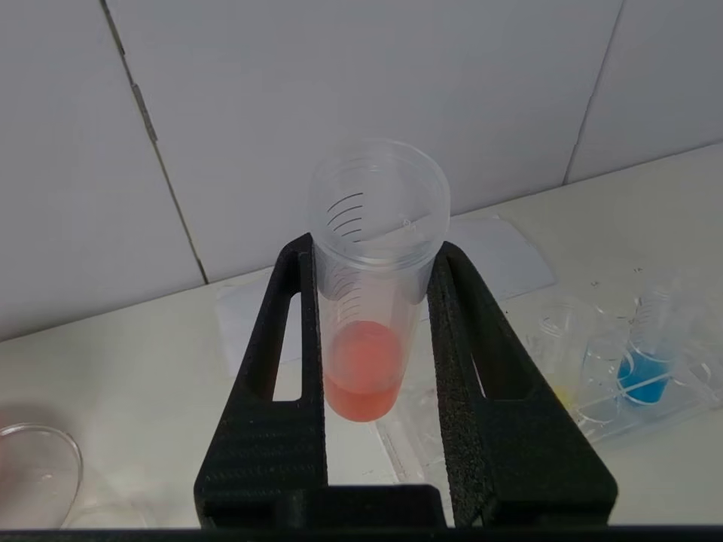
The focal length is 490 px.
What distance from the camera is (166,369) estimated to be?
0.395 meters

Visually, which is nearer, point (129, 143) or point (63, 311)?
point (129, 143)

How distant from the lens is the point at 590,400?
359 mm

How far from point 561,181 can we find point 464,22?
0.775 feet

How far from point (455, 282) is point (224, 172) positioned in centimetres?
32.0

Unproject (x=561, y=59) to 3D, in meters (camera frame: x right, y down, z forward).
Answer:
(0.175, -0.187, 0.435)

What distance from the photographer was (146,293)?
0.446 meters

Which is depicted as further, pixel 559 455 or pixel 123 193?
pixel 123 193

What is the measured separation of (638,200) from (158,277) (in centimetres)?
49.1

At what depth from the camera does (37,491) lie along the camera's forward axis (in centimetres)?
31.9

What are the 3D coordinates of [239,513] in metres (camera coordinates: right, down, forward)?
(-0.017, 0.033, 0.066)

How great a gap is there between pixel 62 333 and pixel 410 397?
0.314 m

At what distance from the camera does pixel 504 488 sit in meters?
0.066

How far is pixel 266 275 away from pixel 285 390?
12.7 centimetres

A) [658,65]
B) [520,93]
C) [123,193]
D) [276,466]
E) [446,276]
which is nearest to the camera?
[276,466]

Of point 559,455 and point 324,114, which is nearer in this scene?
point 559,455

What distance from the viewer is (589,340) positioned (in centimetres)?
39.8

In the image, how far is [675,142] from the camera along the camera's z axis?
0.569m

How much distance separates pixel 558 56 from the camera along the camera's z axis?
43.1cm

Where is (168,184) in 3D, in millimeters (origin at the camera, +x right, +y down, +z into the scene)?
(-155, -69, 380)

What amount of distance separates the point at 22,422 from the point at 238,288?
7.90 inches

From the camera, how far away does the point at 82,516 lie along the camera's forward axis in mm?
313

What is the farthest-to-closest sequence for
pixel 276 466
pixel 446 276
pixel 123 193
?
pixel 123 193
pixel 446 276
pixel 276 466
